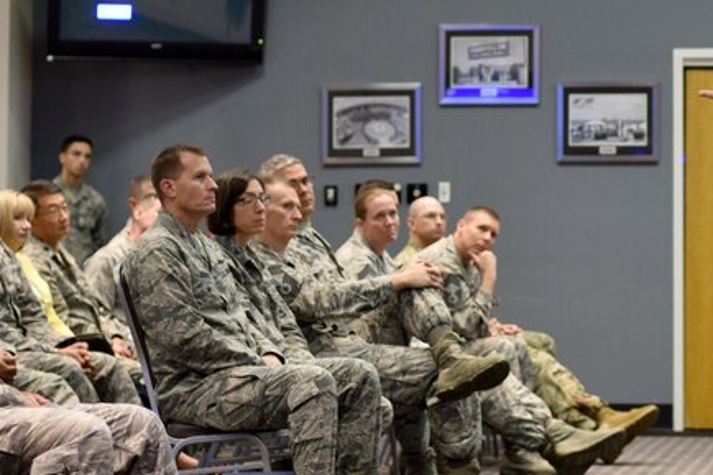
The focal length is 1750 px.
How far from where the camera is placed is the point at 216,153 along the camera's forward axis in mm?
9833

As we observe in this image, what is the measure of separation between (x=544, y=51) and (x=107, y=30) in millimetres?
2390

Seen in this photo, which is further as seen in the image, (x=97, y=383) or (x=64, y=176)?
(x=64, y=176)

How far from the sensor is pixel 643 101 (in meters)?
9.51

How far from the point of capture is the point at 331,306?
5417 mm

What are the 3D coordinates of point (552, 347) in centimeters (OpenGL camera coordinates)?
(93, -52, -822)

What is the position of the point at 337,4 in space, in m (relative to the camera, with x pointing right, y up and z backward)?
(-0.10, 1.30, -9.79)

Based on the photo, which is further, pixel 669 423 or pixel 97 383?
pixel 669 423

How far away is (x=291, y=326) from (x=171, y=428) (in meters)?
0.78

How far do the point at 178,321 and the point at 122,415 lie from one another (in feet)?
4.18

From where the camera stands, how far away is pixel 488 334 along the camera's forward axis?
6.86 m

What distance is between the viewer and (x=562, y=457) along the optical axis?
6762 mm

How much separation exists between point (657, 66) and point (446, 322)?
4.38 meters

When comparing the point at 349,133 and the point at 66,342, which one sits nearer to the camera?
the point at 66,342

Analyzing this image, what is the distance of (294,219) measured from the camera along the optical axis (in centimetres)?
546

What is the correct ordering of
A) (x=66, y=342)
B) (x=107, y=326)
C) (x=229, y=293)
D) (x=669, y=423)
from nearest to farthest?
1. (x=229, y=293)
2. (x=66, y=342)
3. (x=107, y=326)
4. (x=669, y=423)

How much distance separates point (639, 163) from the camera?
9515 mm

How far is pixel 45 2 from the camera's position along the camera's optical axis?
10091 mm

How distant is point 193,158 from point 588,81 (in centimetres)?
520

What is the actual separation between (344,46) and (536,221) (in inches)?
57.2

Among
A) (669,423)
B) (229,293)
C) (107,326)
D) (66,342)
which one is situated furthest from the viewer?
(669,423)

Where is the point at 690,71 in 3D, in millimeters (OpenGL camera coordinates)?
(1835, 912, -9532)

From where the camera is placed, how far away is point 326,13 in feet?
32.1
